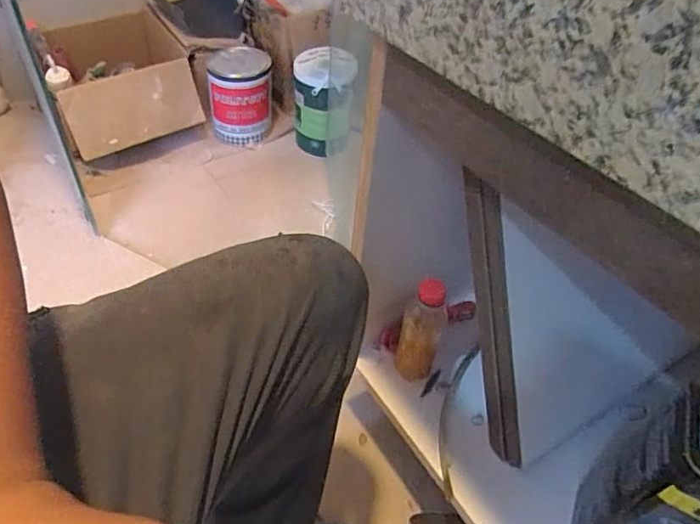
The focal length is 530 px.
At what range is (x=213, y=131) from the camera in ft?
4.308

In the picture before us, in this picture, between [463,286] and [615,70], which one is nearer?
[615,70]

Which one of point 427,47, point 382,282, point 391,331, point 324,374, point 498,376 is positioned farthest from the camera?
point 382,282

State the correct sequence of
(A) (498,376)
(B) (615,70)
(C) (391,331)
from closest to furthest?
1. (B) (615,70)
2. (A) (498,376)
3. (C) (391,331)

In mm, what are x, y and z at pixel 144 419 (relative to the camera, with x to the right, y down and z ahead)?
(-135, 103, 336)

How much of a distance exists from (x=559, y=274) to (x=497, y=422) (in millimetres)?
189

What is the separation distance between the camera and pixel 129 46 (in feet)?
4.369

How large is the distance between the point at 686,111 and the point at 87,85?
3.987 feet

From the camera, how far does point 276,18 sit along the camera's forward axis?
1.264 m

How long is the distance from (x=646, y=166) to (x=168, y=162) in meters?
1.171

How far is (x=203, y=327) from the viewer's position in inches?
15.16

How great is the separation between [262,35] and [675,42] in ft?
4.140

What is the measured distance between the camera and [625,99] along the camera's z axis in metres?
0.257

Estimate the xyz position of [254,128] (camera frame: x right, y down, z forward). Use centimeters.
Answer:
(-24.7, -34.0, 130.9)

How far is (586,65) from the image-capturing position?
266mm

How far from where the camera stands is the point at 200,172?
1.253 metres

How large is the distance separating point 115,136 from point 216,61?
310 millimetres

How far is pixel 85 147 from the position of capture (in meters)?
1.157

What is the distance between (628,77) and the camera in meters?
0.253

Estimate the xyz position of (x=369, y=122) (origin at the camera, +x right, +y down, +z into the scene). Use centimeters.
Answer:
(1.5, -12.5, 47.3)

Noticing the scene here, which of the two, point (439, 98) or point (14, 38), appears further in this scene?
point (14, 38)

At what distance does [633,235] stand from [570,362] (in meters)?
0.349

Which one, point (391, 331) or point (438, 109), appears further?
point (391, 331)
